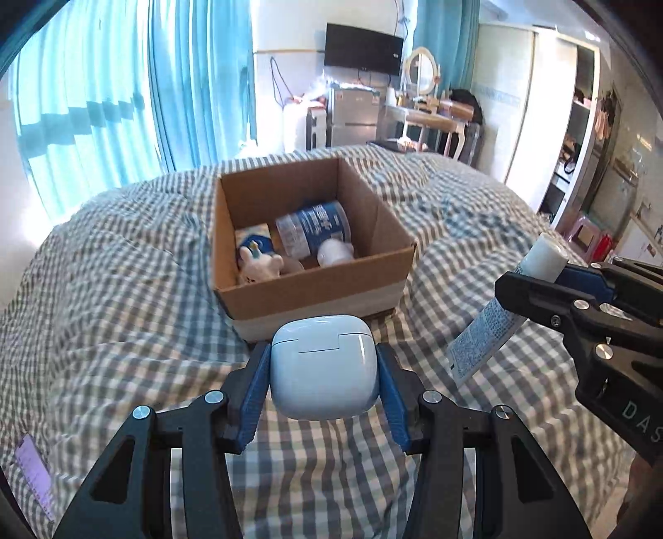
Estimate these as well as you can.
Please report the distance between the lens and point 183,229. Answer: about 15.7 in
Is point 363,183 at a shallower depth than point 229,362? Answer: no
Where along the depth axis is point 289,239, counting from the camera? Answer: about 12.4 in
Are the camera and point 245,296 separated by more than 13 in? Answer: no
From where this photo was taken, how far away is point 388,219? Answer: about 10.5 in
